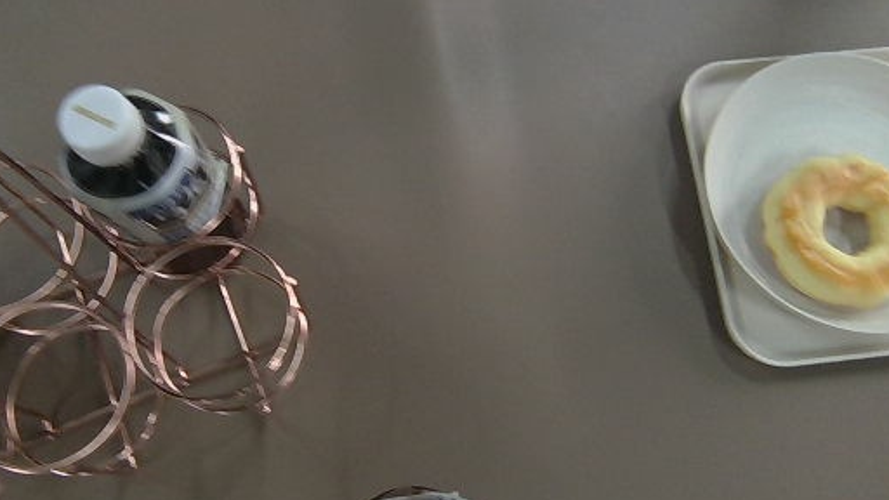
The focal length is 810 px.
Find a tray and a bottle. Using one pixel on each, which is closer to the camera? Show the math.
Tray: at (768, 330), depth: about 52.7 cm
Bottle: at (134, 160), depth: about 34.7 cm
Depths: 34.7 < 52.7
Closer to the camera: bottle
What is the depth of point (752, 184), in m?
0.56
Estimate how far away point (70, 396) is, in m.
0.51
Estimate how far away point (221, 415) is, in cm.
50.9
